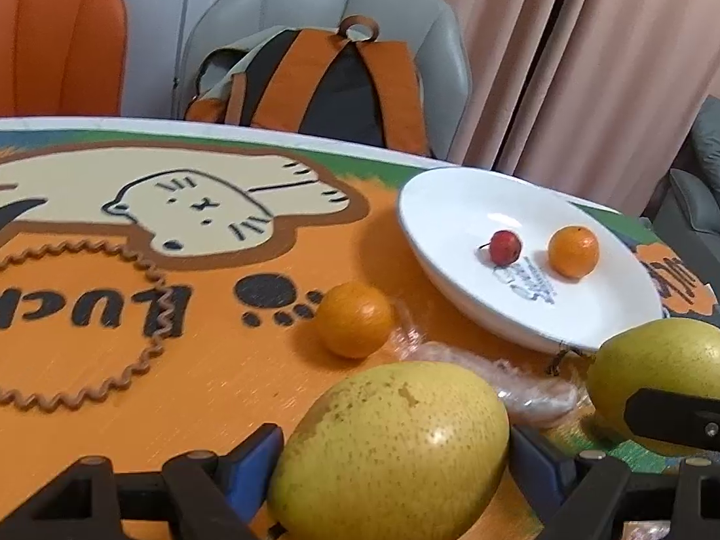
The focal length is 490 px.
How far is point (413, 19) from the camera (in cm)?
72.8
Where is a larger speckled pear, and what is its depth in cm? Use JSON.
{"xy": [394, 462], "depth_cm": 11.6}
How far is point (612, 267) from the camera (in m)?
0.373
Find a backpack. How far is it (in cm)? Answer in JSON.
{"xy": [331, 83], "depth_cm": 65.8}
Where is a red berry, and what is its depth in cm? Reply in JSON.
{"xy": [506, 246], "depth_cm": 34.8}
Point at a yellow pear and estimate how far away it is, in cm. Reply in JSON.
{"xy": [677, 355], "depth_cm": 17.5}
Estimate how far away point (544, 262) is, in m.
0.386
